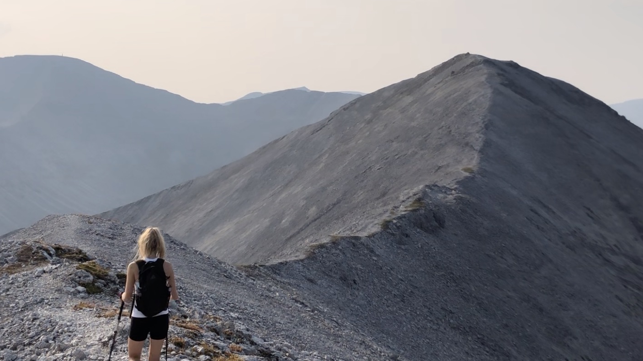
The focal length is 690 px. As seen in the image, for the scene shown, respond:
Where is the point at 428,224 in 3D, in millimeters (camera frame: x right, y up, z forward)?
(6509, -2673, 42223)

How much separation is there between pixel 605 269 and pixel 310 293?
27625 millimetres

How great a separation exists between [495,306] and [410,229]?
20.7 ft

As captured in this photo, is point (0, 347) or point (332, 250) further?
point (332, 250)

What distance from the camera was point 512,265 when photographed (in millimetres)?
43497

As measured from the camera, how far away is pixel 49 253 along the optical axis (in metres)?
22.7

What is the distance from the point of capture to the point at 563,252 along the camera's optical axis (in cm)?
4811

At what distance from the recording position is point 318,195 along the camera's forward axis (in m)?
65.9

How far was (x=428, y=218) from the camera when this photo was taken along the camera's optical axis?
42592 mm

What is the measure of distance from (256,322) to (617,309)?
3169 centimetres

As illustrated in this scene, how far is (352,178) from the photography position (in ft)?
214

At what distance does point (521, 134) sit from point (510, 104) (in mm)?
6836

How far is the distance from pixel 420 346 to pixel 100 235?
15.0m

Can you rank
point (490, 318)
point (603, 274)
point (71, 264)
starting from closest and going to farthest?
point (71, 264)
point (490, 318)
point (603, 274)

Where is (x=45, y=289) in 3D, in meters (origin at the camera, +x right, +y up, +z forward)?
(-7.44, -2.96, 18.37)

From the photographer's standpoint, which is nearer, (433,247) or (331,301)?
(331,301)

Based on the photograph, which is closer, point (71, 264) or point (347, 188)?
point (71, 264)

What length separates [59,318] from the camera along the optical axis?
15.3 metres

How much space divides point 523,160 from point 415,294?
2967cm

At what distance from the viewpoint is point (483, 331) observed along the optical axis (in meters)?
35.8

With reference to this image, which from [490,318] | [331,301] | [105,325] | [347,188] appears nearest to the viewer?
[105,325]

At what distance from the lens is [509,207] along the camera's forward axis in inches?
1943

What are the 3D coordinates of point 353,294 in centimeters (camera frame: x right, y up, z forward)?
(150, -536, 3275)
